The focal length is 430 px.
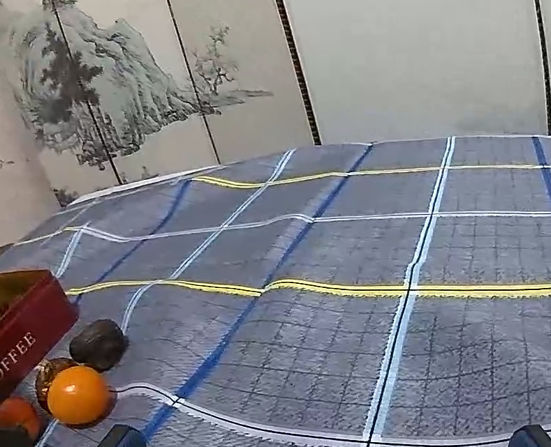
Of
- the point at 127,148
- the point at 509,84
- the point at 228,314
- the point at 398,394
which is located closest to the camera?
the point at 398,394

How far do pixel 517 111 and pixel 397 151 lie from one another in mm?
396

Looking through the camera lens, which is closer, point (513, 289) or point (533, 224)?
point (513, 289)

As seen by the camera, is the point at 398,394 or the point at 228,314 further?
the point at 228,314

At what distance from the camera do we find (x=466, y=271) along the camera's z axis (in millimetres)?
246

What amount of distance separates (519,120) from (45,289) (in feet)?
2.636

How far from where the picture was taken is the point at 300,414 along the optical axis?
0.609ft

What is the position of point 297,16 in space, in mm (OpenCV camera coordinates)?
(34, -434, 818)

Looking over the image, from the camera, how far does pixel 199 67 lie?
1185mm

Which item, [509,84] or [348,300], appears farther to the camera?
[509,84]

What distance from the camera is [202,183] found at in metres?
0.537

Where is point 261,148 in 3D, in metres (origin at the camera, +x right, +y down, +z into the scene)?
(-0.039, -0.201, 1.134)

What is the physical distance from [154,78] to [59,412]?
1269mm

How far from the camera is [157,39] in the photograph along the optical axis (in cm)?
123.2

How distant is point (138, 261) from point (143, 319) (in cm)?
12.7

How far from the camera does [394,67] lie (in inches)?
30.95

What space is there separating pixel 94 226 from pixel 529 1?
781mm

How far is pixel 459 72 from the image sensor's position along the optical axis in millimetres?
730

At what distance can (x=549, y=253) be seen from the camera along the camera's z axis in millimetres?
236

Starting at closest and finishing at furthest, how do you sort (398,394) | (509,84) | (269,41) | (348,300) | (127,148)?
1. (398,394)
2. (348,300)
3. (509,84)
4. (269,41)
5. (127,148)

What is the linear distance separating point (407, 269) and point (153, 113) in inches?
50.46

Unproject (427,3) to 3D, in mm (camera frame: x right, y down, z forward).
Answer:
(263, -425, 692)

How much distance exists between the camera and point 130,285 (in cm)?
36.6
